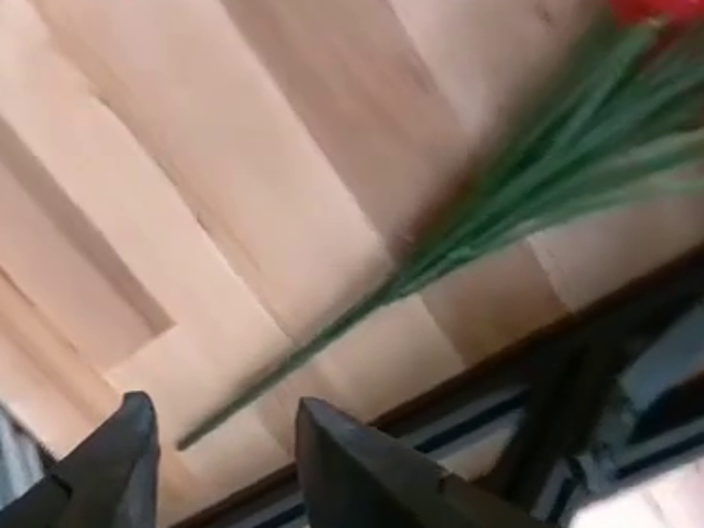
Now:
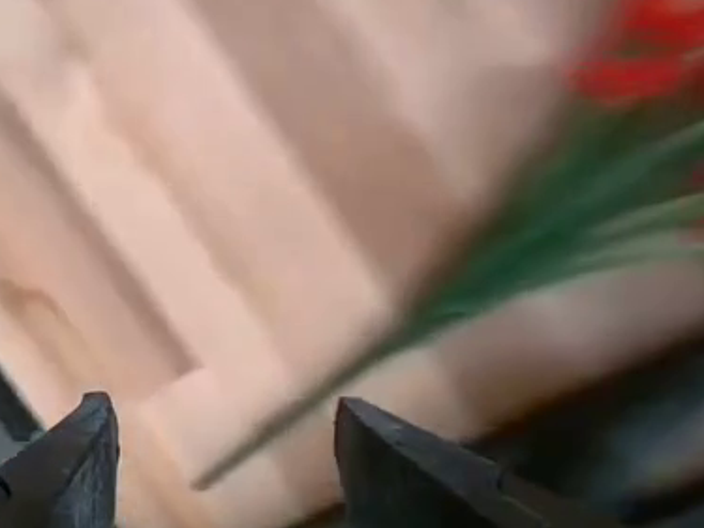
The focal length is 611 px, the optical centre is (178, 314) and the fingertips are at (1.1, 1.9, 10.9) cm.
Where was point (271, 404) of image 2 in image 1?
[255, 361]
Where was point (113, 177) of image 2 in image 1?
[62, 118]
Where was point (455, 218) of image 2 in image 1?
[457, 156]
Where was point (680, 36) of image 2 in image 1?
out of view
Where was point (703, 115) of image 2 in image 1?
out of view
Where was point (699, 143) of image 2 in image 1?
out of view
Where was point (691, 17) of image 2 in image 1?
out of view
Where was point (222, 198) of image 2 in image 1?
[197, 137]
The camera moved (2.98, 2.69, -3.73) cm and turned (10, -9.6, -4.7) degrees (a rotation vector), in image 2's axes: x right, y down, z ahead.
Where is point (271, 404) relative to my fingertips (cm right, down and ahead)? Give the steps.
In image 1: (255, 361)
Lens distortion: small
Without the rotation = (255, 361) rotated by (-10, 9.6, 4.7) degrees = (358, 486)
Parallax in x = 358 - 271 = 87 px
Pixels from centre = 358 - 178 = 180 px
Depth = (focal length · move right - pixels from centre · move ahead) / parallax = (611 · 2.98 - 180 · (-3.73)) / 87 = (1820.78 - (-671.4)) / 87 = 2492.18 / 87 = 28.6 cm
Right of the camera = (x - centre x) · depth / focal length = (271 - 178) · 28.6 / 611 = 4.4 cm
Down from the camera = (y - centre y) · depth / focal length = (404 - 314) · 28.6 / 611 = 4.2 cm
From the fingertips = (right, down, depth) - fingertips = (4.4, 4.2, 28.6) - (1.1, 1.9, 10.9) = (3.3, 2.3, 17.7) cm
Is that point where the fingertips would close? no
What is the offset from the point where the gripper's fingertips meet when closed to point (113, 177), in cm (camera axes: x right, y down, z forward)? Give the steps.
In image 1: (62, 118)
Lens distortion: small
Without the rotation = (62, 118) rotated by (-10, 9.6, 4.7) degrees = (180, 228)
Parallax in x = 180 - 113 = 67 px
Pixels from centre = 180 - 178 = 2 px
Depth = (focal length · move right - pixels from centre · move ahead) / parallax = (611 · 2.98 - 2 · (-3.73)) / 67 = (1820.78 - (-7.46)) / 67 = 1828.24 / 67 = 27.3 cm
Right of the camera = (x - centre x) · depth / focal length = (113 - 178) · 27.3 / 611 = -2.9 cm
Down from the camera = (y - centre y) · depth / focal length = (177 - 314) · 27.3 / 611 = -6.1 cm
From the fingertips = (right, down, depth) - fingertips = (-2.9, -6.1, 27.3) - (1.1, 1.9, 10.9) = (-4.0, -8.0, 16.4) cm
Is that point where the fingertips would close? no
